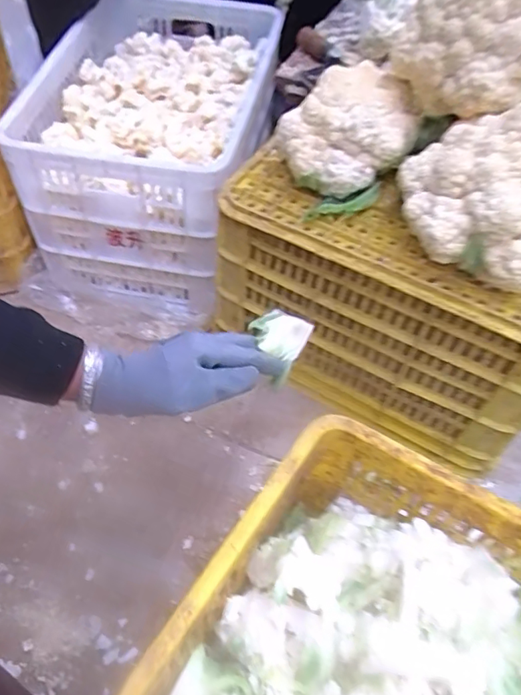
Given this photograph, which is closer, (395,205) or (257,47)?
(395,205)

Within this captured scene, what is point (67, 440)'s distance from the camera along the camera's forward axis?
81.6cm

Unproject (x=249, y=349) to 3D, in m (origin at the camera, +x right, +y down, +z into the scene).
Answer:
(-0.013, 0.005, 0.515)

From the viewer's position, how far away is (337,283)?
2.426ft

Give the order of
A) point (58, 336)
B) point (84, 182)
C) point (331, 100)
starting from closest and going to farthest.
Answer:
point (58, 336) < point (331, 100) < point (84, 182)

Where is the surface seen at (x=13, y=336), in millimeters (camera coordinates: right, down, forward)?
(-206, -8, 428)

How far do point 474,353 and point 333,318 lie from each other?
0.629 ft

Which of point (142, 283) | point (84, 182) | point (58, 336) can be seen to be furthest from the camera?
point (142, 283)

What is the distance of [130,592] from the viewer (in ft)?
2.21

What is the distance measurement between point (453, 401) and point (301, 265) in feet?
0.93

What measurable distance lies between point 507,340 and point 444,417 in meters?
0.18

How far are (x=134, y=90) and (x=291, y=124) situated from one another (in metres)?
0.43

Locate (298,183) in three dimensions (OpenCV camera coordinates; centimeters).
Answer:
(4.7, -21.3, 76.6)

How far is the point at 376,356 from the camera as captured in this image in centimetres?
78.0

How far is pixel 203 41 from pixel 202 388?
93.9 centimetres

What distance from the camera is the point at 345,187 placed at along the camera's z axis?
2.427 ft

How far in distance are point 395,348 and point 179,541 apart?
411 millimetres

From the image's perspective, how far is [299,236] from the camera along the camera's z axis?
2.382 ft

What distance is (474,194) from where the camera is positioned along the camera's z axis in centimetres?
62.4

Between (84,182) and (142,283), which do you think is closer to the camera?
(84,182)

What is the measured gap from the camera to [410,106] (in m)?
0.75

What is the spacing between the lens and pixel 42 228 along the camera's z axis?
920mm

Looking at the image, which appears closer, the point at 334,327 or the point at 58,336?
the point at 58,336
